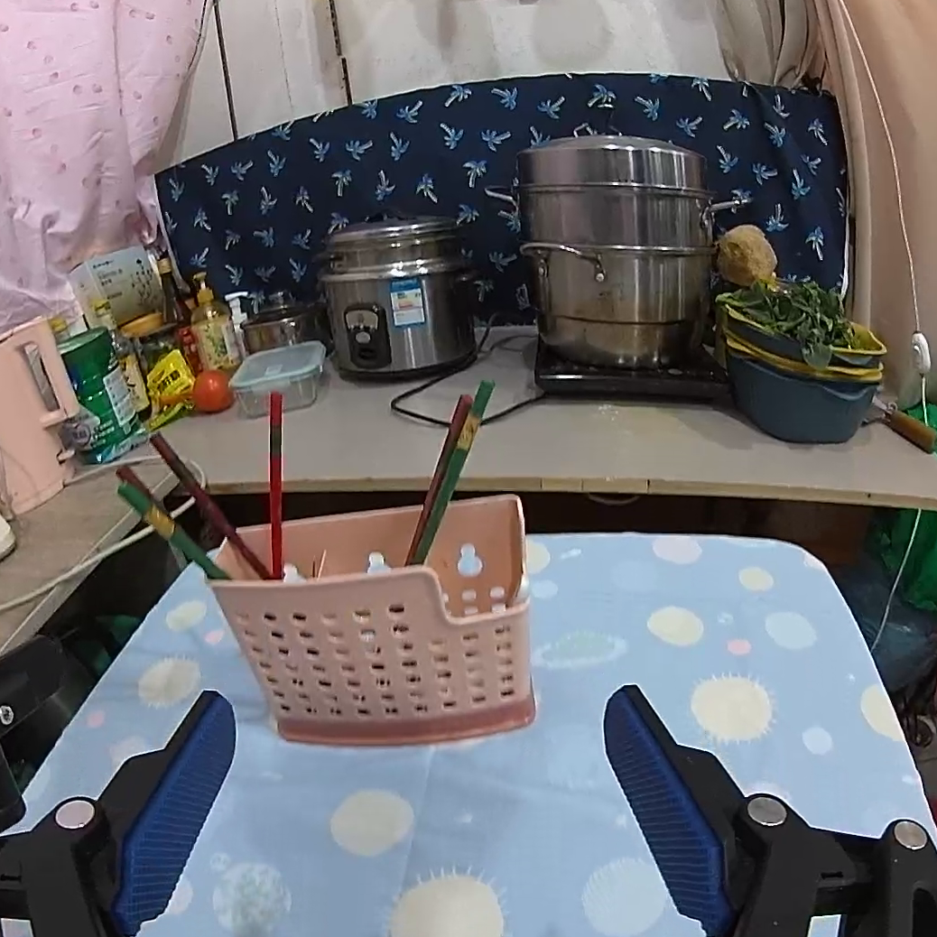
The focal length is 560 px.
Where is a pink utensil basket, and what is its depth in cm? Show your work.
Pixel: (363, 654)
Edge pixels: (241, 646), (528, 611)
Span in pixels = sqrt((528 - 241)^2 + (646 - 611)^2) = 289 px
True span ≈ 17.8 cm
Depth = focal length * true span / span in pixels = 560 * 17.8 / 289 = 34.5 cm
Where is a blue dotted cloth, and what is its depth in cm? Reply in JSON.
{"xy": [449, 931], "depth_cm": 25.6}
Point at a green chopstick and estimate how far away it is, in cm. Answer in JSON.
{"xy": [153, 514], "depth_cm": 27.2}
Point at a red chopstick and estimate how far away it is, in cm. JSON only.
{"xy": [278, 551], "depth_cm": 35.4}
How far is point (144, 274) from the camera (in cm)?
103.7
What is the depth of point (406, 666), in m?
0.333
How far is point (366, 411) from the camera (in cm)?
80.4
